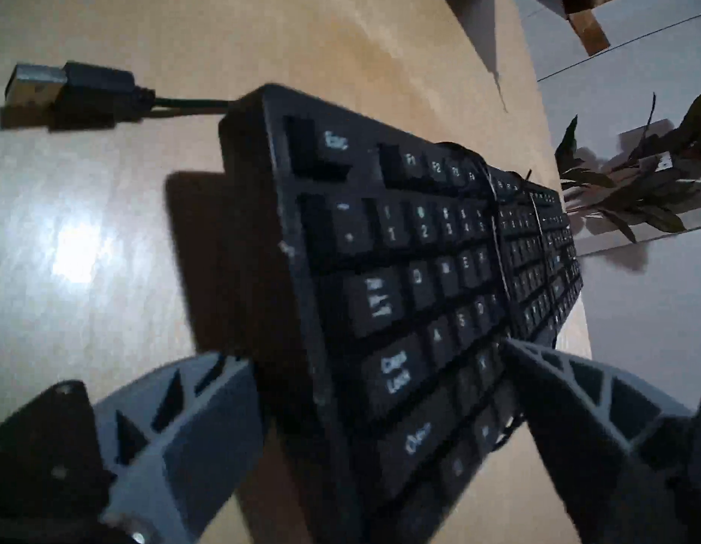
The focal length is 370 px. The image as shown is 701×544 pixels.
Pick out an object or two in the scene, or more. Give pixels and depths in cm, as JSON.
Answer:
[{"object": "USB plug", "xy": [39, 84], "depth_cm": 7.4}]

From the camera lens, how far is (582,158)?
1.63m

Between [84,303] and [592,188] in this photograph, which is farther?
[592,188]

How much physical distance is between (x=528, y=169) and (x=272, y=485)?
42.2cm

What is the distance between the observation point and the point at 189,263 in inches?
4.19

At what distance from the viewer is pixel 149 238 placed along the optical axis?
99mm

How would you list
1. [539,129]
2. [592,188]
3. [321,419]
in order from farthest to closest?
[592,188] > [539,129] > [321,419]

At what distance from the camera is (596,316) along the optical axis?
1.56 m

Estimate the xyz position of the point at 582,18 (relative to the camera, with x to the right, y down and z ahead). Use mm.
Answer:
(254, -280, 330)

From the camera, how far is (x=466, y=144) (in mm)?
281

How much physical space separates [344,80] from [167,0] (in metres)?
0.09

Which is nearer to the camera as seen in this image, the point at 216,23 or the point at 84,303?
the point at 84,303

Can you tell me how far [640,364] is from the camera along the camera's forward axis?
1.37 metres

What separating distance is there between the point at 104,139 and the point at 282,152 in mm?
56

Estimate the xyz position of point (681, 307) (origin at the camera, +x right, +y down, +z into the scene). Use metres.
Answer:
(1.392, 0.175, 1.307)

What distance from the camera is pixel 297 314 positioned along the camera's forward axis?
0.250 feet

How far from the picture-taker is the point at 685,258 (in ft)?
4.40

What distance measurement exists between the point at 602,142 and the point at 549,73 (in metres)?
0.89
